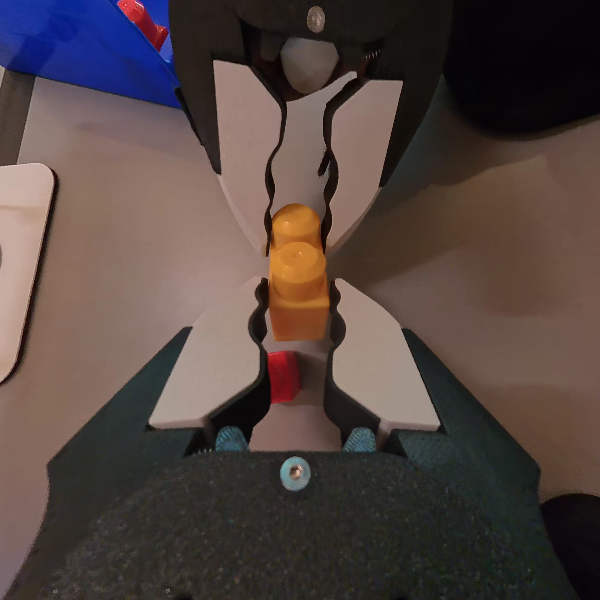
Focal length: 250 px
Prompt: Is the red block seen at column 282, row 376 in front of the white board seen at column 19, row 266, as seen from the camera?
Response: yes

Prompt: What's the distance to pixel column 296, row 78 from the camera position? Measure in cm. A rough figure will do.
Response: 12 cm.

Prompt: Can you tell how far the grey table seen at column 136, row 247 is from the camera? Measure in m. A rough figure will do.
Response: I'd say 0.24 m.

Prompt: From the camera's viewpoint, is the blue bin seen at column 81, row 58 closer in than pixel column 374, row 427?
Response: no

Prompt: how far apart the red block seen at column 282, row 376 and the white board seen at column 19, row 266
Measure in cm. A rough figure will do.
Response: approx 29 cm

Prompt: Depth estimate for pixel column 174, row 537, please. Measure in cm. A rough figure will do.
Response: I'd say 4 cm.

